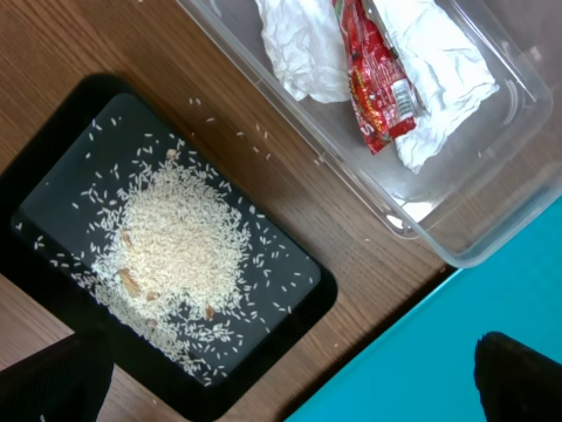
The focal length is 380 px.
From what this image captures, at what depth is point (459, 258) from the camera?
260 mm

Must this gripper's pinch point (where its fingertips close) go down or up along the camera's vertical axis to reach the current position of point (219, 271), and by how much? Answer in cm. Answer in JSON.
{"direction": "down", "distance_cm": 2.2}

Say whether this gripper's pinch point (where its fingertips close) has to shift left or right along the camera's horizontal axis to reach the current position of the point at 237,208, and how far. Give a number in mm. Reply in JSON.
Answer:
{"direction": "left", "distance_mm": 43}

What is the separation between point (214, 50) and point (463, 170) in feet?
0.822

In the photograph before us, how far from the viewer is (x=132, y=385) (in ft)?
1.246

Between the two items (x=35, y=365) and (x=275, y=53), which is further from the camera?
(x=275, y=53)

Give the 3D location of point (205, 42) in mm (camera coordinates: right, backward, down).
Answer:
(-66, -333, -146)

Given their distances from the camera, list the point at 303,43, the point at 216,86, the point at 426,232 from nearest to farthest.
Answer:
1. the point at 426,232
2. the point at 303,43
3. the point at 216,86

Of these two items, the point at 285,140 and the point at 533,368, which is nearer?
the point at 533,368

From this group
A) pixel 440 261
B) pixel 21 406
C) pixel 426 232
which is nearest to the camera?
pixel 21 406

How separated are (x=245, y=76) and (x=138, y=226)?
0.544 ft

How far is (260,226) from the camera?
1.161 ft

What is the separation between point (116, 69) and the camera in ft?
1.102

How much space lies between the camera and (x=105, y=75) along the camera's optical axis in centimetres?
33.4

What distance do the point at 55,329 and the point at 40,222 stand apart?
0.105 m

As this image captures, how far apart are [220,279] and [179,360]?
0.092 meters

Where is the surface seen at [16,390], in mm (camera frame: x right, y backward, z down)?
(-45, -65, 30)

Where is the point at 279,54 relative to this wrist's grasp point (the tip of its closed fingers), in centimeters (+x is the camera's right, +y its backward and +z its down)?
(-0.4, -21.4, -16.1)

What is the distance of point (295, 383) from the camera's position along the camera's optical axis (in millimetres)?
383

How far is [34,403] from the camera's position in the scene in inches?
2.73

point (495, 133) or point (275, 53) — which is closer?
point (275, 53)

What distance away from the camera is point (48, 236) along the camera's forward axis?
0.354m

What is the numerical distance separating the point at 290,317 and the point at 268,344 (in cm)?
3.5

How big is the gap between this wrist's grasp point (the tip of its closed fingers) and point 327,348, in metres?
0.304

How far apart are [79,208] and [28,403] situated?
31.6 cm

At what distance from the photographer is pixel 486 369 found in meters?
0.089

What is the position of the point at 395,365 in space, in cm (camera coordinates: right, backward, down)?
(11.6, -38.0, 15.6)
